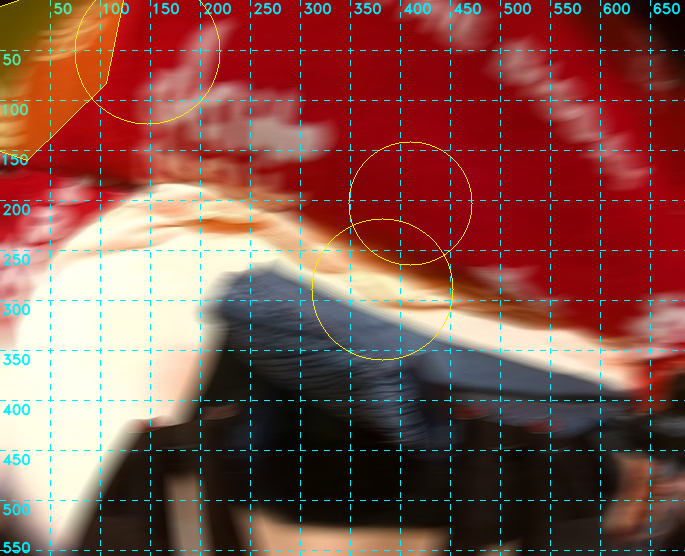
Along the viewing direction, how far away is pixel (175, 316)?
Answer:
about 17.8 cm
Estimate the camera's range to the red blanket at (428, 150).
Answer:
about 17.4 cm
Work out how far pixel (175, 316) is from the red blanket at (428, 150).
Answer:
about 23.4 cm
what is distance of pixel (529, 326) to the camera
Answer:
about 27.5 cm
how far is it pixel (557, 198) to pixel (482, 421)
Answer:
about 21.9 cm
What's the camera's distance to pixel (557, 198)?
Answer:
about 16.7 cm
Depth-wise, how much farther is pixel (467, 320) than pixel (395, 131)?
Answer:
about 9.1 cm
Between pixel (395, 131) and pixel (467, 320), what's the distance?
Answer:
about 19.9 cm
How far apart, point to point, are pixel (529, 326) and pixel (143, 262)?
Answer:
about 43.7 cm
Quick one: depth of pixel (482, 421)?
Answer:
about 7.0 cm
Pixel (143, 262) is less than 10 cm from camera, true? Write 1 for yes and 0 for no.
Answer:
0
